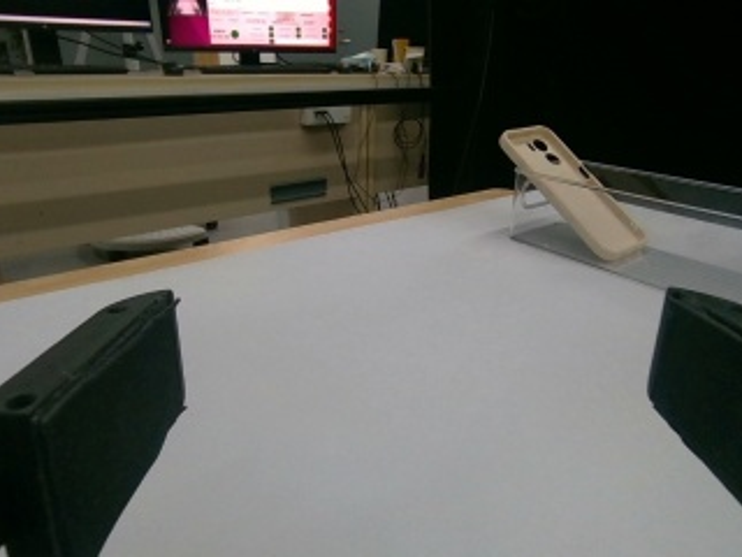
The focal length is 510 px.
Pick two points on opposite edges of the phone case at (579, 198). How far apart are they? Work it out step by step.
Real size: about 17.4 cm
Opposite edges: (514, 131), (633, 254)
Size in pixels = sqrt((633 - 514)^2 + (254 - 131)^2) = 171 px
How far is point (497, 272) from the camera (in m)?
0.44
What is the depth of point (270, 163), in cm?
159.1
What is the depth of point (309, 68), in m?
1.72
